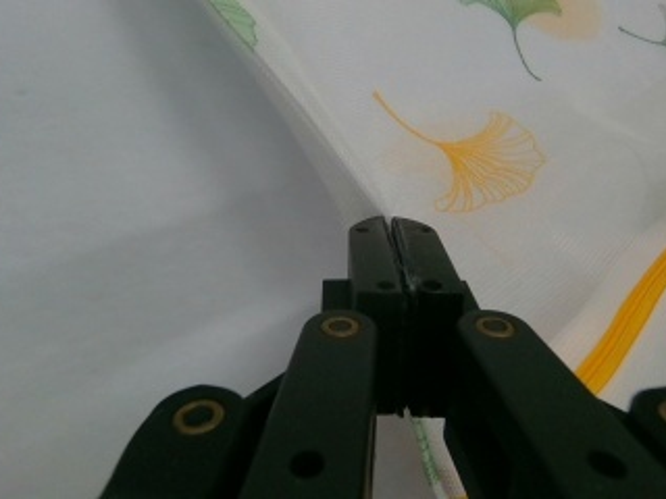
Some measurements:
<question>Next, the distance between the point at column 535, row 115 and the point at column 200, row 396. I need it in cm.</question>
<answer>My estimate is 18.7 cm.</answer>
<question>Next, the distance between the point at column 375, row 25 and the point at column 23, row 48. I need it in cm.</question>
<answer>My estimate is 11.8 cm.</answer>
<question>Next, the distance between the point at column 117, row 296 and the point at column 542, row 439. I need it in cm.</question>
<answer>My estimate is 11.0 cm.</answer>
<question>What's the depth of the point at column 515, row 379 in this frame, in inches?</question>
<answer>Roughly 2.4 in from the viewpoint.</answer>
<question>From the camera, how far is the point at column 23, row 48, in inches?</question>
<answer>I'd estimate 5.2 in.</answer>
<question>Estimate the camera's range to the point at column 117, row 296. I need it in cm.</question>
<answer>Its depth is about 12.3 cm.</answer>
